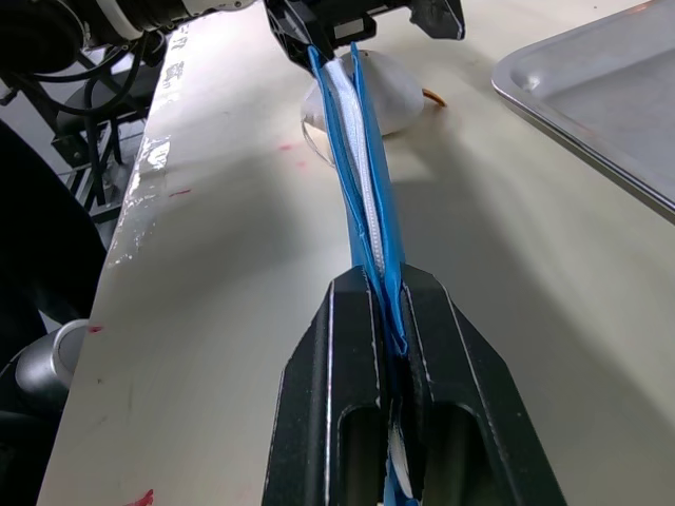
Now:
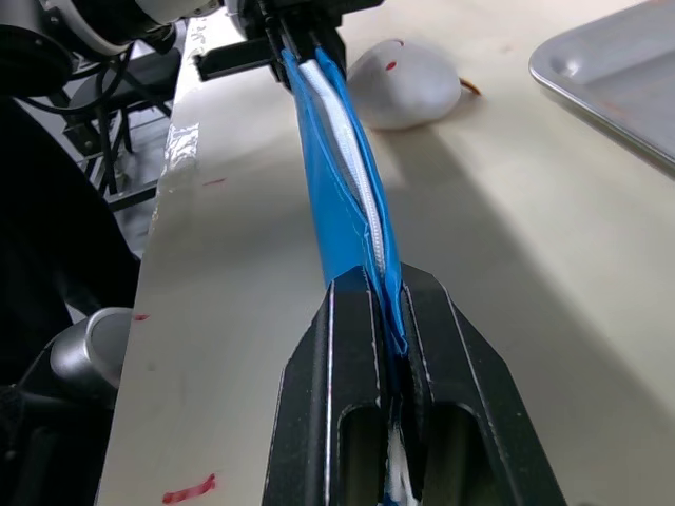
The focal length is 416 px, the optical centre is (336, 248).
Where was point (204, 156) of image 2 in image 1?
[173, 167]
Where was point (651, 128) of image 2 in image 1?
[605, 140]
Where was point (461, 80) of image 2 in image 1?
[425, 92]
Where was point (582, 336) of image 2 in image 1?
[527, 347]
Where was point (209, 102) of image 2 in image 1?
[183, 113]
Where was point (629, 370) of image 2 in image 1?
[569, 381]
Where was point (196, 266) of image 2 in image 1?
[156, 277]
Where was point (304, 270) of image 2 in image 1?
[260, 281]
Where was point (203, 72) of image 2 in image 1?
moved
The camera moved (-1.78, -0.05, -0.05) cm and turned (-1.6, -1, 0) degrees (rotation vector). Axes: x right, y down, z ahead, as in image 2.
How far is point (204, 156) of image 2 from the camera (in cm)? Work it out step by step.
Same point in image 1: (173, 167)
Lens distortion: small
With the camera's turn undone = (173, 167) rotated by (1.6, 1, 0) degrees = (180, 155)
Shift in x = 180 - 204 = -24 px
Pixels from centre = 180 - 336 = -156 px
Depth = (focal length * move right - pixels from centre * move ahead) / shift = (416 * (-1.78) - (-156) * (-0.05)) / (-24) = (-740.48 - 7.8) / (-24) = -748.28 / (-24) = 31.2 cm
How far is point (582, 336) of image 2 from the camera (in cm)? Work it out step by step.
Same point in image 1: (527, 347)
Lens distortion: small
With the camera's turn undone = (527, 347) rotated by (1.6, 1, 0) degrees = (535, 336)
Shift in x = 535 - 582 = -47 px
Pixels from centre = 535 - 336 = 199 px
Depth = (focal length * move right - pixels from centre * move ahead) / shift = (416 * (-1.78) - 199 * (-0.05)) / (-47) = (-740.48 - (-9.95)) / (-47) = -730.53 / (-47) = 15.5 cm
